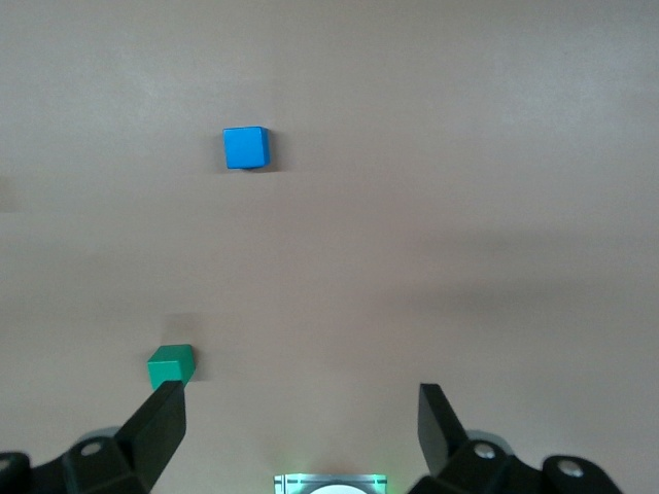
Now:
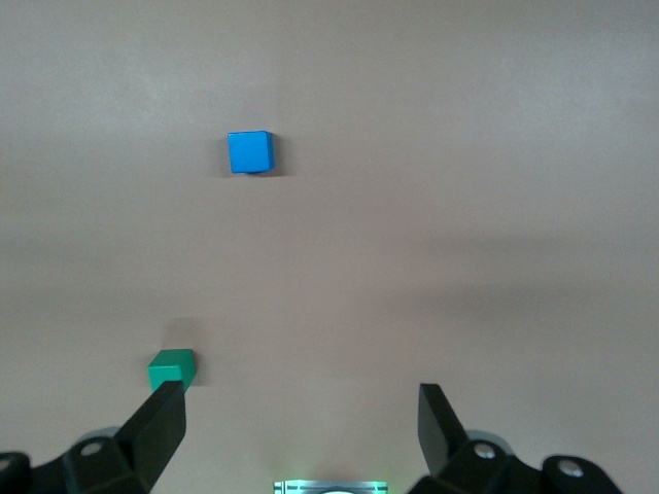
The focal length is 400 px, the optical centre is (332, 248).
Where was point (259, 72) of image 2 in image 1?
[254, 68]
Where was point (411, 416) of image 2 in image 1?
[409, 409]
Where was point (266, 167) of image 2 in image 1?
[261, 162]
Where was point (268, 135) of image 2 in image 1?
[263, 130]
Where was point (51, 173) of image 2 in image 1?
[50, 171]
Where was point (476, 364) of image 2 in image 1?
[473, 357]
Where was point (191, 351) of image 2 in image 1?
[190, 346]
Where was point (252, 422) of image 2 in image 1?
[252, 417]
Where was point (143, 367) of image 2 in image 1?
[143, 363]
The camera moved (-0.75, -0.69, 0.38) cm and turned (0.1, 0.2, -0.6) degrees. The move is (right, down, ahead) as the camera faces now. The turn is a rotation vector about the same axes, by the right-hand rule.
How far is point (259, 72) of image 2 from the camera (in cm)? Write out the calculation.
In image 1: (254, 68)
Lens distortion: small
Without the rotation = (254, 68) rotated by (-0.1, -0.2, 0.6) degrees = (254, 68)
Parallax in x = 254 - 259 = -5 px, too small to triangulate
Depth by eye ≈ 51.6 cm
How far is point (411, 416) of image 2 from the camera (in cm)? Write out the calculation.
In image 1: (409, 409)
Lens distortion: small
Without the rotation = (409, 409) rotated by (-0.1, -0.2, 0.6) degrees = (406, 410)
Parallax in y = 410 - 416 = -6 px, too small to triangulate
Depth by eye ≈ 64.3 cm
